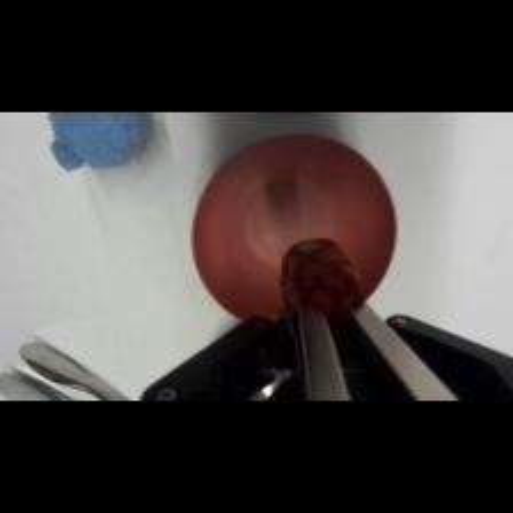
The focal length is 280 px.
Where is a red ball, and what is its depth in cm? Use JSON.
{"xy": [321, 275], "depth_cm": 12.0}
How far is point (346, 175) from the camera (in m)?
0.241
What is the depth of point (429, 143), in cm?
26.4
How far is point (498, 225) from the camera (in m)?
0.294
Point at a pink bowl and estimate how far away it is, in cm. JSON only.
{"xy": [246, 230], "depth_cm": 28.6}
